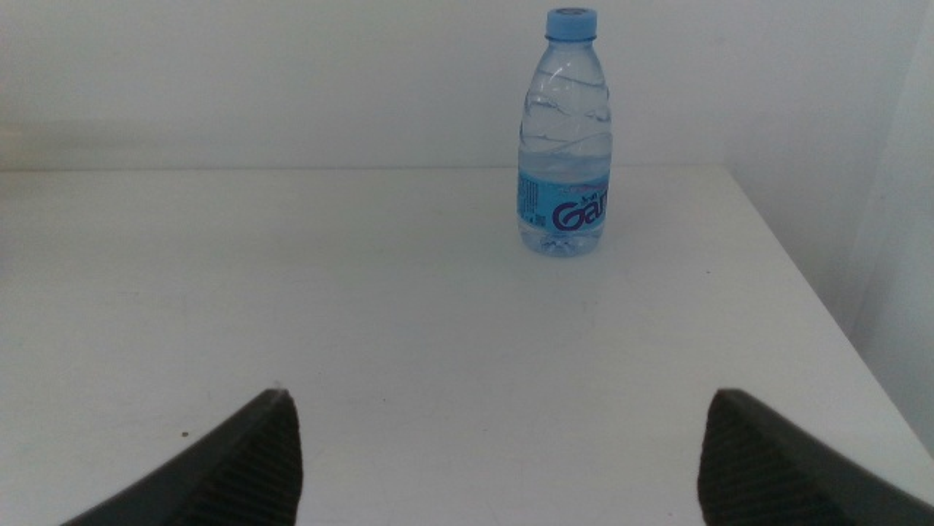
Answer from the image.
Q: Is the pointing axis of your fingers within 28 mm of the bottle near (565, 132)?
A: nope
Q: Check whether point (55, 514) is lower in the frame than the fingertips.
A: yep
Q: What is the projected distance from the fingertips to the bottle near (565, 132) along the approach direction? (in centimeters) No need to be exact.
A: 34
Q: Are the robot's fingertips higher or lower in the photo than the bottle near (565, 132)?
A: lower
